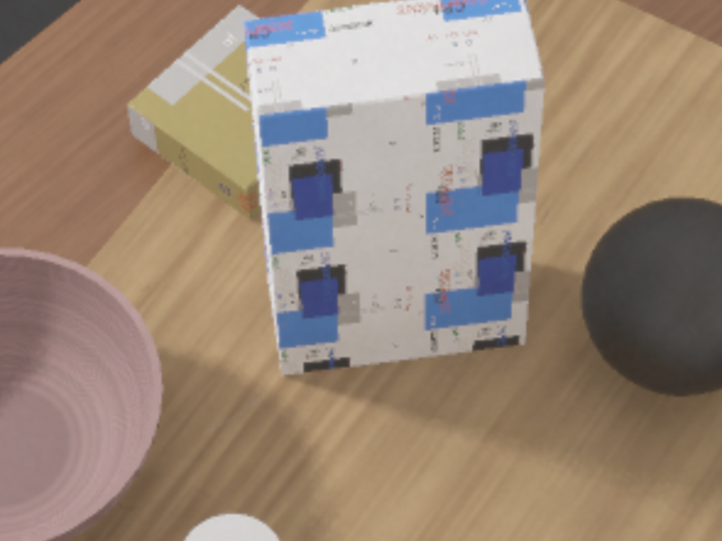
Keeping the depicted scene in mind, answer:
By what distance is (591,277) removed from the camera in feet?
2.77

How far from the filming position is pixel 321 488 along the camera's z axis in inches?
33.65

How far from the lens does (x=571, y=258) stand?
90.6cm

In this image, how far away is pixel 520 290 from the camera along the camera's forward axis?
0.85m

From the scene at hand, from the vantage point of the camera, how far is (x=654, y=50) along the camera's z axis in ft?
3.15
